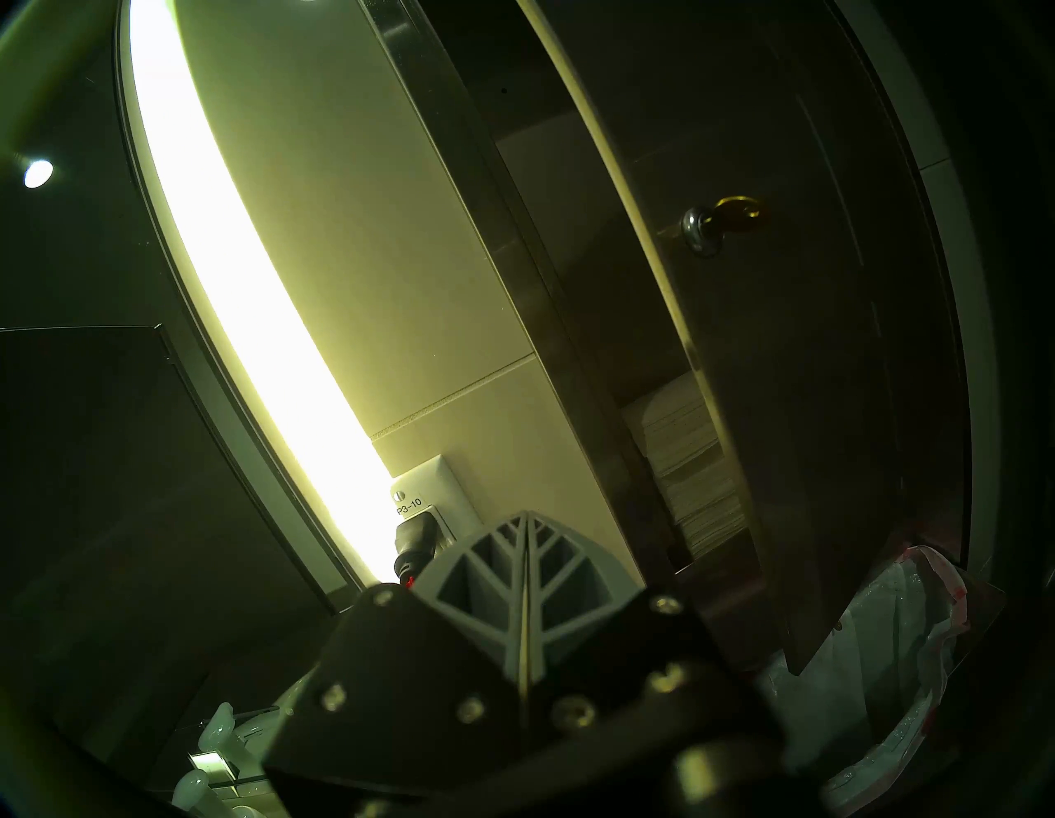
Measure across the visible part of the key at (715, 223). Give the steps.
Physical size ≈ 2.9 cm
Endpoints: (687, 242), (754, 198)
Size in pixels = √((754 - 687)² + (242 - 198)²) = 80 px
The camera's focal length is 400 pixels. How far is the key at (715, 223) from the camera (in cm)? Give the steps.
Depth = focal length × physical size / size in pixels = 400 × 2.9 / 80 = 14.5 cm
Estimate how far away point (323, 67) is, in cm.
21.0
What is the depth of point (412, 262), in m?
0.241
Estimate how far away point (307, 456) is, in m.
0.229
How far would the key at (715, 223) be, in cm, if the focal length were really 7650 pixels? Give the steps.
Depth = focal length × physical size / size in pixels = 7650 × 2.9 / 80 = 277.3 cm
